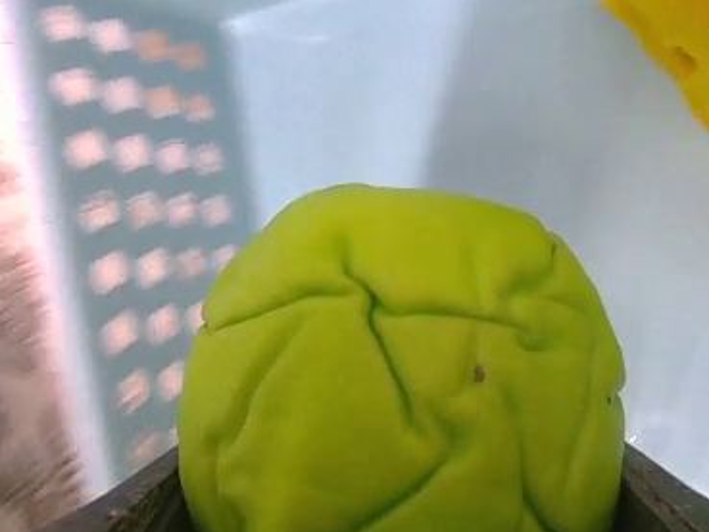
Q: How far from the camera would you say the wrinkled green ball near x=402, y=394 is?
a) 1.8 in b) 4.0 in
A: b
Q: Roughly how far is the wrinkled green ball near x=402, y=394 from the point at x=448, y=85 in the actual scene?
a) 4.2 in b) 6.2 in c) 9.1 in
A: b
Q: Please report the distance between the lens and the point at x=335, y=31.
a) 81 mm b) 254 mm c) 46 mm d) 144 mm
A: b
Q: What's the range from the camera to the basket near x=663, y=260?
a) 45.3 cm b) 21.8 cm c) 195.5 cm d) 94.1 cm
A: b
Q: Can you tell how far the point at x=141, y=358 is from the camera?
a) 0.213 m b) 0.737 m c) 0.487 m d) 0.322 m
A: a
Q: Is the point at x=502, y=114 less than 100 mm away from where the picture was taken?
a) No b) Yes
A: a
